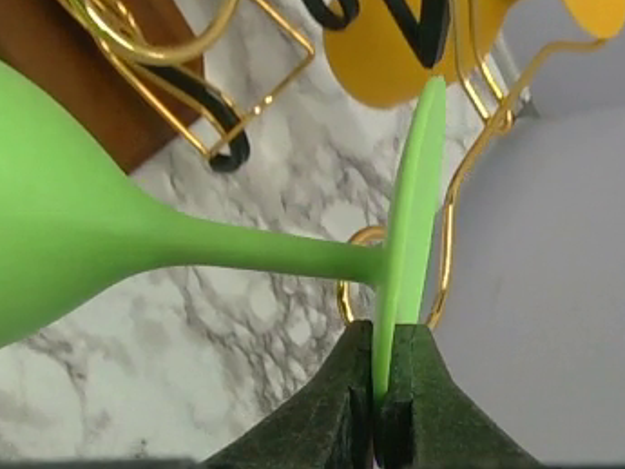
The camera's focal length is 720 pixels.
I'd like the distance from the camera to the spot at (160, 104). 18.0 inches
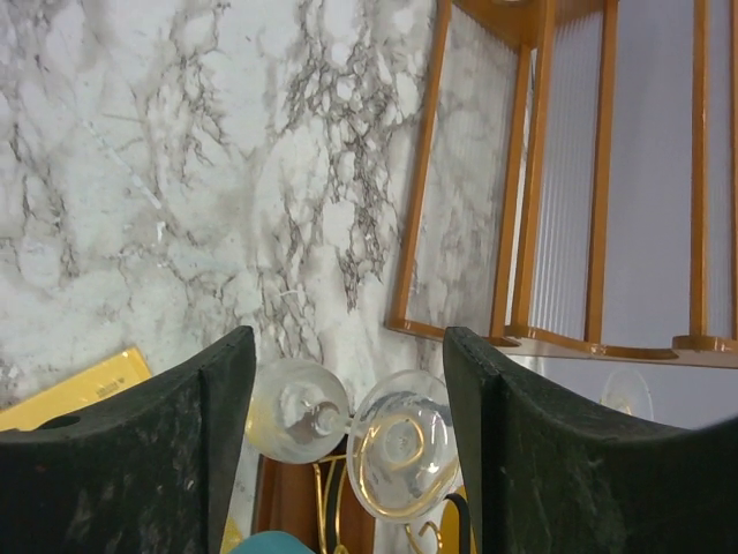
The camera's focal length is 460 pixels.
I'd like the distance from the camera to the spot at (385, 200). 21.6 inches
